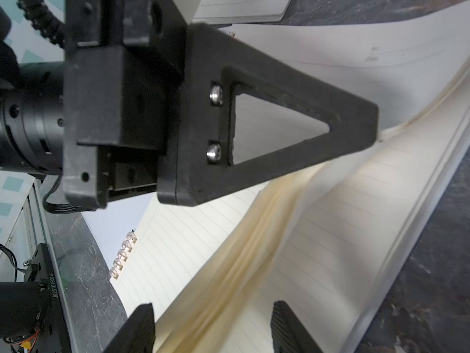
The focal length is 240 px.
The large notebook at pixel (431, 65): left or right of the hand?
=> Right.
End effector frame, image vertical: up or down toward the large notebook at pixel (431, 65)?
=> Up.
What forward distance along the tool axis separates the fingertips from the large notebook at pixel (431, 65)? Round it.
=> 8 centimeters.
